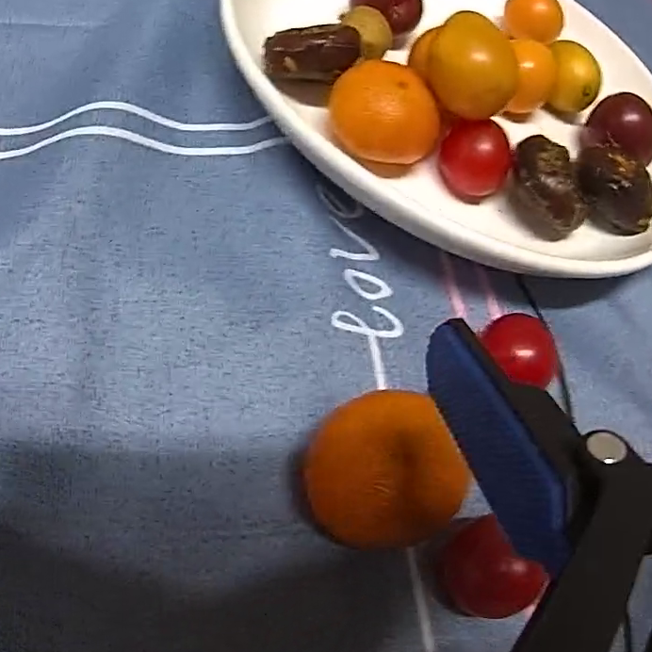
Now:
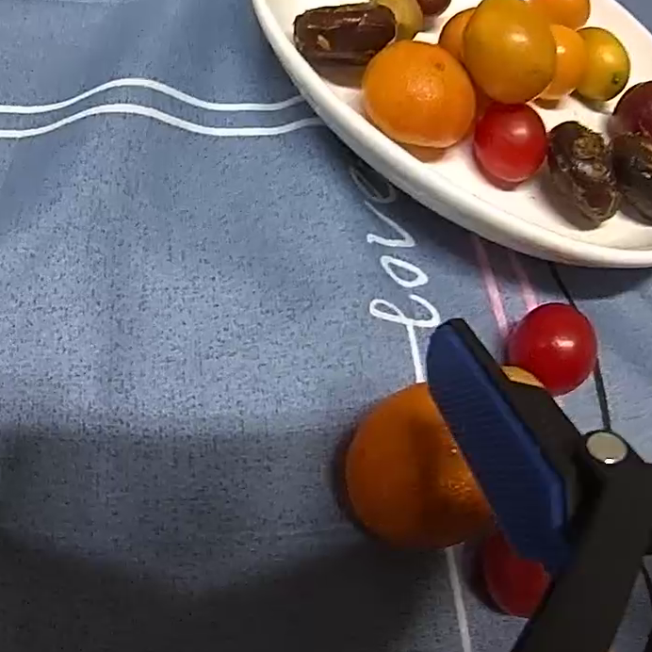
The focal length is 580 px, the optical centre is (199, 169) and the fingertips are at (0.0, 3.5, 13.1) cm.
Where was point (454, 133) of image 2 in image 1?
[418, 149]
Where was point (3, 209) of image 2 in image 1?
out of view
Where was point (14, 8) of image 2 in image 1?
out of view
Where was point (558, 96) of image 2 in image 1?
[528, 109]
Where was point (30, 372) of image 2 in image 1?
[8, 380]
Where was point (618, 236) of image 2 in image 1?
[585, 247]
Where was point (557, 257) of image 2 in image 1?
[523, 269]
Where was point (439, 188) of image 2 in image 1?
[402, 206]
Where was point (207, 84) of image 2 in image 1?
[180, 105]
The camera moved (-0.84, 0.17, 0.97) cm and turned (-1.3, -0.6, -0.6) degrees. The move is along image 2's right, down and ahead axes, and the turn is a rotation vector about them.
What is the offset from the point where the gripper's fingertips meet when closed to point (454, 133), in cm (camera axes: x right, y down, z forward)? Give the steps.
Same point in image 1: (418, 149)
Lens distortion: too large to triangulate
Depth ~ 19.3 cm
Right of the camera ~ 9.1 cm
Down from the camera ~ -1.3 cm
Offset = (right, down, depth) - fingertips = (9.1, -1.3, 19.3) - (0.0, 3.5, 13.1) = (9.1, -4.8, 6.2) cm
Would closing now pinch that exact spot? no
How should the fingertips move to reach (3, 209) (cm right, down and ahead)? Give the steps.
Same point in image 1: out of view, so can't triangulate
Depth ~ 18.1 cm
Right of the camera ~ -6.4 cm
Down from the camera ~ 1.3 cm
Offset = (right, down, depth) - fingertips = (-6.4, 1.3, 18.1) - (0.0, 3.5, 13.1) = (-6.4, -2.2, 5.0) cm
Would closing now pinch that exact spot? no
